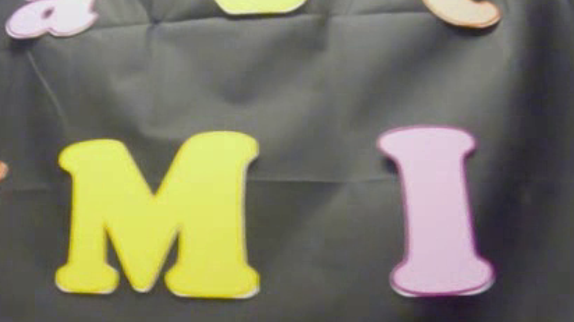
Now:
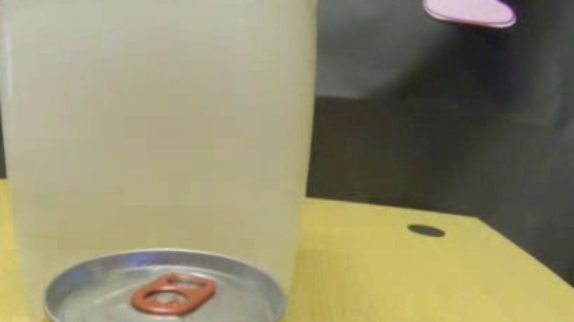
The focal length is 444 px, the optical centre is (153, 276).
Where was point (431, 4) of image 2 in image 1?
[400, 278]
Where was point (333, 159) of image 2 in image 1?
out of view
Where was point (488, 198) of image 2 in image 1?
out of view
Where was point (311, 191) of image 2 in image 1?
out of view
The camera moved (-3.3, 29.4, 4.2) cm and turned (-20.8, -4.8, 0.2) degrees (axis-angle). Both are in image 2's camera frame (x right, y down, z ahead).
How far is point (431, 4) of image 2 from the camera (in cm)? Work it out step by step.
Same point in image 1: (400, 278)
Lens distortion: too large to triangulate
Estimated depth: about 48.3 cm
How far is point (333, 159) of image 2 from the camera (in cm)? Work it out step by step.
Same point in image 1: out of view, so can't triangulate
Estimated depth: about 68.2 cm
